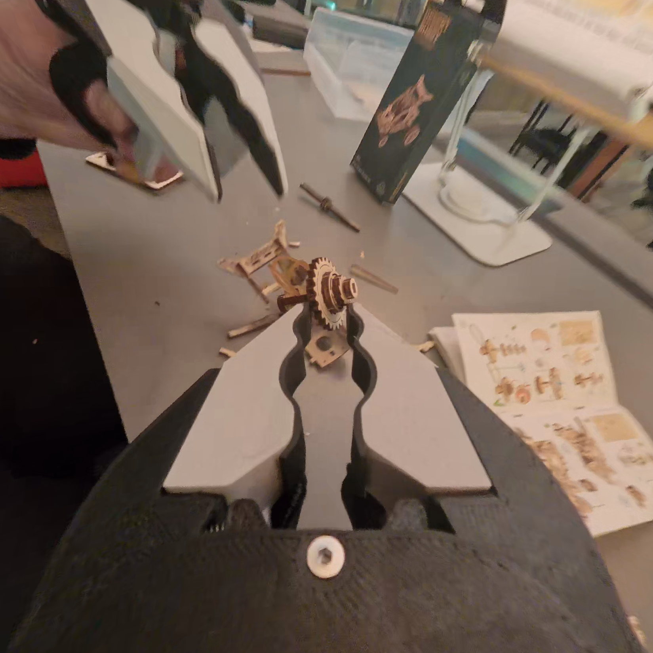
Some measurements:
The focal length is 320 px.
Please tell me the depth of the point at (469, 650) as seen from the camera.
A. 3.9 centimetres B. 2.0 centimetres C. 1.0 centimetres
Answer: A
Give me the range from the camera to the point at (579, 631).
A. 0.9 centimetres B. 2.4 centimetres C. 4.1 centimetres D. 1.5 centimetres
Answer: C
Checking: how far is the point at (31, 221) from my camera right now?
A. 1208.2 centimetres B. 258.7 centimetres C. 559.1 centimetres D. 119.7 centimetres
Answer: D
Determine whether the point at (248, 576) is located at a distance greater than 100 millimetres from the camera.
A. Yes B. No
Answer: B
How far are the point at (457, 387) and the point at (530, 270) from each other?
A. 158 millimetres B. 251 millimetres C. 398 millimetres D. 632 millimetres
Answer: C
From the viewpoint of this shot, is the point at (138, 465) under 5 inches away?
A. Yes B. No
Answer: A
